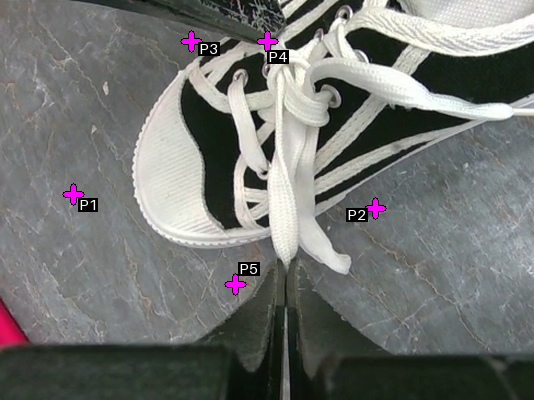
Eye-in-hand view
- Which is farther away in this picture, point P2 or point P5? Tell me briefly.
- Farther: point P5
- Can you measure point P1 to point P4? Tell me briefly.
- I'd say 18.5 centimeters.
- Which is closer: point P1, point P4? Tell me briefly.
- Pretty sure it's point P4.
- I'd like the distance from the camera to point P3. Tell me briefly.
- Approximately 24.8 centimeters.
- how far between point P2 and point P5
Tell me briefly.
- Roughly 8.9 centimeters in a straight line.
